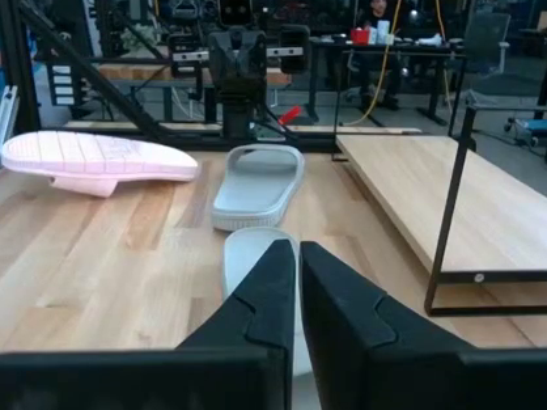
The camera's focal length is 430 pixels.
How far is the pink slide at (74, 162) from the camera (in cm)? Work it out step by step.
Real size ≈ 23.7 cm
Endpoints: (3, 152), (192, 179)
Size in the image = √((192 - 3)² + (179 - 152)²) = 191 px
Depth = focal length · real size / size in the image = 430 · 23.7 / 191 = 53.4 cm
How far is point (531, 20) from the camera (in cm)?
381.9
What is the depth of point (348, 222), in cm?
52.1
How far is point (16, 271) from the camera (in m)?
0.40
